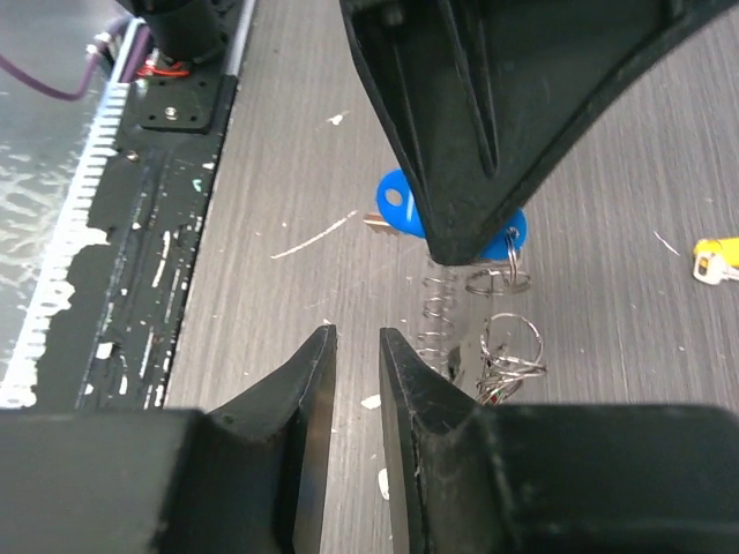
**So is the blue tag located at (396, 202) left of the fingers, or right of them?**
The answer is right.

**Which way is the yellow-tagged key located at (728, 247), left or right of the gripper jaws?**
Right, no doubt.

**Estimate depth: the yellow-tagged key located at (728, 247). Use mm.**
Maybe 344 mm.

**Forward distance along the gripper's axis, fingertips to the blue tag located at (396, 202)? Use mm.**
32 mm along the approach axis.

